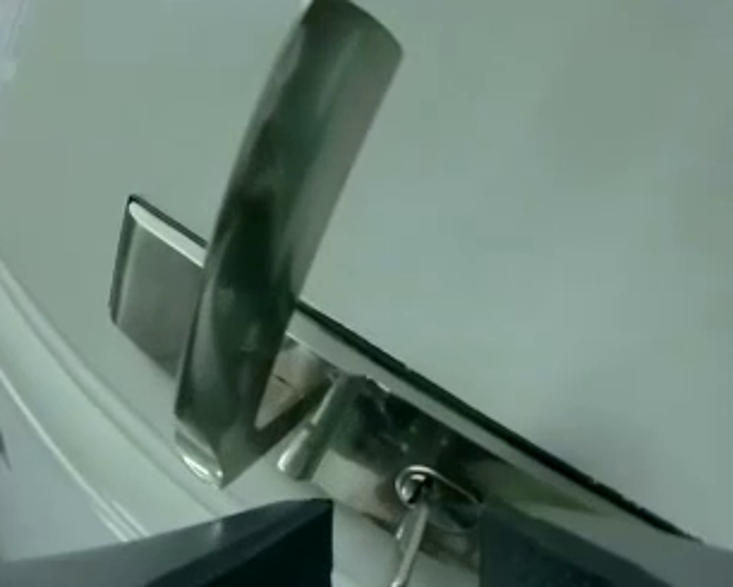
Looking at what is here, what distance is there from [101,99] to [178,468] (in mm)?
227

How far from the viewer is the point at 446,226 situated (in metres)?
0.12

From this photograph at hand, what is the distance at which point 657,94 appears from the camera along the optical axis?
3.49 inches

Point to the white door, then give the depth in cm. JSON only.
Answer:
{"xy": [712, 125], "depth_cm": 8.3}

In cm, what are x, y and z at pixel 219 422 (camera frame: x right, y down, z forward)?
(-3.9, 3.3, 8.8)

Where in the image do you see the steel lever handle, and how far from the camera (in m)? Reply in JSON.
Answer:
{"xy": [259, 250], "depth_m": 0.073}

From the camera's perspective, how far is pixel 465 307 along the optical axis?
0.12m

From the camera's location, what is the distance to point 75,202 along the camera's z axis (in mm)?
200

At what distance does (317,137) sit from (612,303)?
0.335 ft

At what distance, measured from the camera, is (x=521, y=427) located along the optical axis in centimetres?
11.9

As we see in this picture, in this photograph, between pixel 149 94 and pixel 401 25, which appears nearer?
pixel 401 25

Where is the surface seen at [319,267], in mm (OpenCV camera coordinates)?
(-18, -10, 139)

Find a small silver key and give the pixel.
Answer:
(410, 540)

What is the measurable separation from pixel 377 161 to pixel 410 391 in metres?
0.08

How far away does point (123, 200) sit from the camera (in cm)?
18.0

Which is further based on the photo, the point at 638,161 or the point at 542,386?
the point at 542,386

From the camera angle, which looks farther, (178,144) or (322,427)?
(178,144)

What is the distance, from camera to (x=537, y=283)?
112mm

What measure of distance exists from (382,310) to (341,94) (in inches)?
3.22

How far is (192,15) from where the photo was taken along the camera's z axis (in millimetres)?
149
